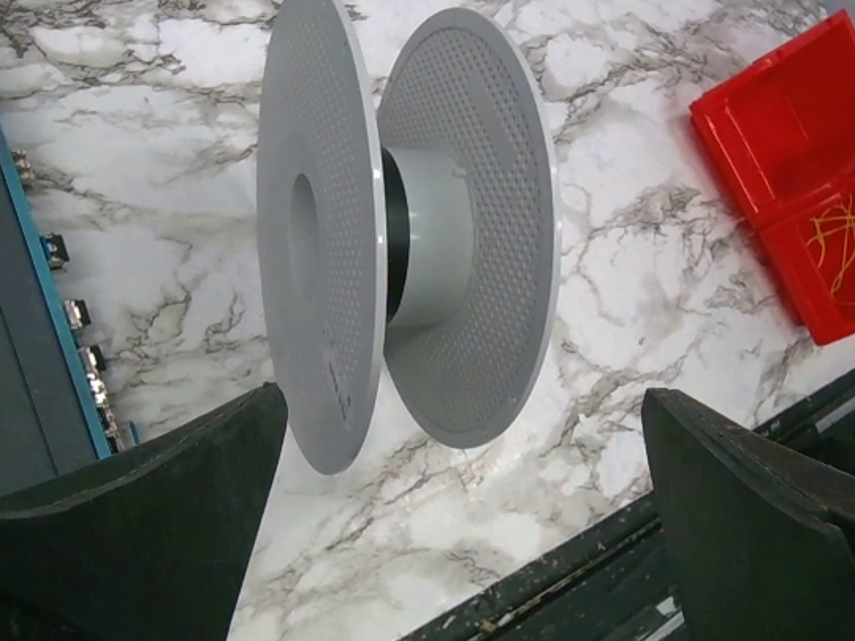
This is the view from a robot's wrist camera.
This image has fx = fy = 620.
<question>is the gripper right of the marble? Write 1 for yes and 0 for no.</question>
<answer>1</answer>
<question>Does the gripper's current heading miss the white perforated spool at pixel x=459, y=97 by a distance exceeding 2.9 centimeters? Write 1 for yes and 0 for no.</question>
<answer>0</answer>
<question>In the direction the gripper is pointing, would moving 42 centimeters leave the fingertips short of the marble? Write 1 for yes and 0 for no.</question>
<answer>0</answer>
